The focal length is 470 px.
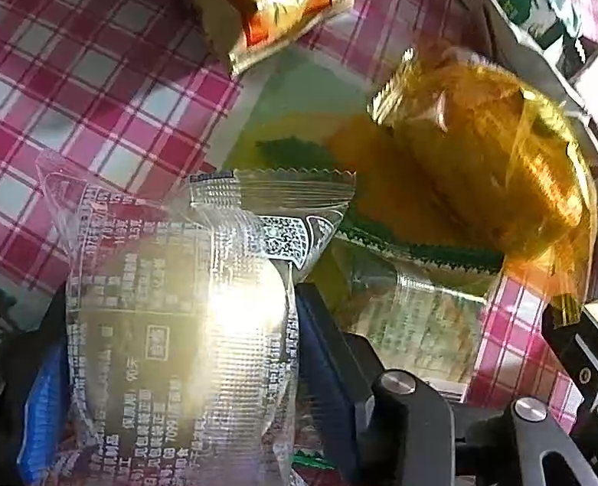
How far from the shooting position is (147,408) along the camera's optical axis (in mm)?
88

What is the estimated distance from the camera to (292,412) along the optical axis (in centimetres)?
9.9

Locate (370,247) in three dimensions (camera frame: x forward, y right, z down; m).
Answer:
(0.137, 0.021, 0.002)

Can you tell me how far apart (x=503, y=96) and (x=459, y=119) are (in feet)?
0.060

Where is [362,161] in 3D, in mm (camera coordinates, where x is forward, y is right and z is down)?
(168, 23, -28)

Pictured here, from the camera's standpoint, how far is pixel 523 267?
186 mm

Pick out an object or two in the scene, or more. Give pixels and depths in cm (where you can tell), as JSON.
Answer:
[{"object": "checked tablecloth", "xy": [2, 61], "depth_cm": 13.0}, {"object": "clear-wrapped round cake", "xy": [182, 337]}]

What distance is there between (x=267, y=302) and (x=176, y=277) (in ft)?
0.067

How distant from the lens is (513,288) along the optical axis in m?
0.182

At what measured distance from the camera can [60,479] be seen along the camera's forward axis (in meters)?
0.084

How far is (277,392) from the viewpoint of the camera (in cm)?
9.8

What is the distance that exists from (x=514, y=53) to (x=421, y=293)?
9.5 centimetres

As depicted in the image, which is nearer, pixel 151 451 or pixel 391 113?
pixel 151 451

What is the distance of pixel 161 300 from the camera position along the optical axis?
9.3 cm

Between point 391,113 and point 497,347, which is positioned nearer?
point 391,113

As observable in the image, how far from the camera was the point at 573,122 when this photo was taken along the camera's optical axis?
0.494ft

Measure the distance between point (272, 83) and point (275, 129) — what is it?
0.018m

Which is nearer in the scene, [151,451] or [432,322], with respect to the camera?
[151,451]
